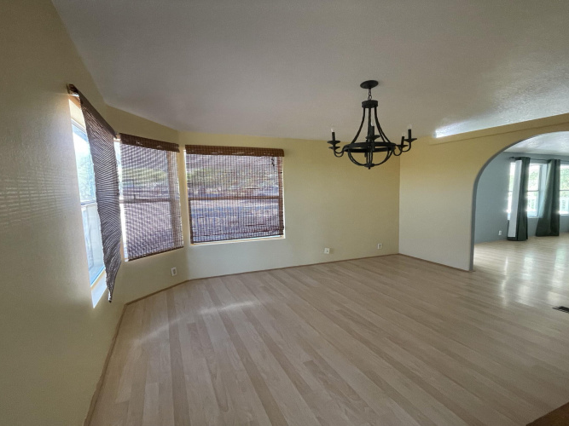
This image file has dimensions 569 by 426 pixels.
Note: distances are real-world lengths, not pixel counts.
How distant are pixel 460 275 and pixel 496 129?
2.23 m

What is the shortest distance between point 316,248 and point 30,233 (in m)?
4.15

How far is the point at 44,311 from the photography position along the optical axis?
4.07 feet

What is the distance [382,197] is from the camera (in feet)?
17.3

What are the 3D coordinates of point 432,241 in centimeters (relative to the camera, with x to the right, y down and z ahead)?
(274, 53, 473)

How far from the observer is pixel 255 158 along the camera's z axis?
4.40m

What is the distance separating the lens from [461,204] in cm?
416

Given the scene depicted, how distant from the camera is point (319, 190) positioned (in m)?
4.85

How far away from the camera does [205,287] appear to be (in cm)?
401

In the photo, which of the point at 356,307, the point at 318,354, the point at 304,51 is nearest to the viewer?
the point at 304,51

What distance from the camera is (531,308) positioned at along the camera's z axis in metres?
2.85

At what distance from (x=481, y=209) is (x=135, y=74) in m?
7.53

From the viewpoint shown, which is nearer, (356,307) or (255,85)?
(255,85)

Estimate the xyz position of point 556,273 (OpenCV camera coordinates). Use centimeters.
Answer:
(448, 99, 403)

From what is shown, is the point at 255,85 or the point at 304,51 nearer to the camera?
the point at 304,51

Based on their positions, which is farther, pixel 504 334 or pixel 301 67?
pixel 504 334

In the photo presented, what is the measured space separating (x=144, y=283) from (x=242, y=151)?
7.47 feet

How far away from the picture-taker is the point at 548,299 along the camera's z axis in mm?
3070

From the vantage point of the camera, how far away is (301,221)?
4.80 metres

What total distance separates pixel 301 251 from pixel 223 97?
3022 mm

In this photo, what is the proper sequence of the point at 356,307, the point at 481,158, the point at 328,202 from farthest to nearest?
the point at 328,202 > the point at 481,158 > the point at 356,307

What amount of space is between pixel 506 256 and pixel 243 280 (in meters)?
5.27

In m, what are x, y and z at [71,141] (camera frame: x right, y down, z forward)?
(-1.29, -0.44, 1.79)
